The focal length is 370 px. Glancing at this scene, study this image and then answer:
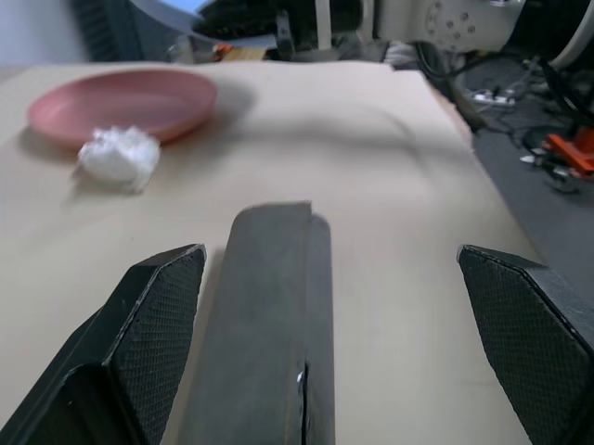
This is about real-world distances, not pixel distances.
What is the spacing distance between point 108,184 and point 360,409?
0.266 meters

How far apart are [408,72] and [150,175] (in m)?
0.389

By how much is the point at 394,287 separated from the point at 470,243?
0.234 ft

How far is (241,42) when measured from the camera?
1.009ft

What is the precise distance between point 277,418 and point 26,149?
378mm

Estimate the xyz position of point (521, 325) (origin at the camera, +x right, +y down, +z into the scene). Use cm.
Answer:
(4.6, 2.1, 7.4)

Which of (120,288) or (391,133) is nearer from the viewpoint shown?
(120,288)

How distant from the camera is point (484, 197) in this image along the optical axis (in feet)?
0.959

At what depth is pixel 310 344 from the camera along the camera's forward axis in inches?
6.09

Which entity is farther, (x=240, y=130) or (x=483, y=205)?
(x=240, y=130)

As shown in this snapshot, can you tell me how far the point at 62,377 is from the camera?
2.12 inches

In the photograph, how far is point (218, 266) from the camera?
23.8 centimetres

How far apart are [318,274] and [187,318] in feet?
0.368

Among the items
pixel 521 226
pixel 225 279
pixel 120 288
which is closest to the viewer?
pixel 120 288

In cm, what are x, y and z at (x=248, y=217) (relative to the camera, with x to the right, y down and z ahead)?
(-2.9, -0.4, 22.3)

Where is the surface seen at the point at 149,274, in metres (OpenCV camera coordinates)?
(-0.029, 0.010, 0.073)

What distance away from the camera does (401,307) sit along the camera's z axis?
0.209 meters

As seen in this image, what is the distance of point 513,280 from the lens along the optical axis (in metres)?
0.077

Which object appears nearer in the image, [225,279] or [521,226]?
[225,279]

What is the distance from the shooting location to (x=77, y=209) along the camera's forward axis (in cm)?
28.6

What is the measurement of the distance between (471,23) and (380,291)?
0.219m

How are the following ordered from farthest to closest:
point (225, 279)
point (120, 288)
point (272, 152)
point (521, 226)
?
1. point (272, 152)
2. point (521, 226)
3. point (225, 279)
4. point (120, 288)

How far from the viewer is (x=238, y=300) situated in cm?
17.6
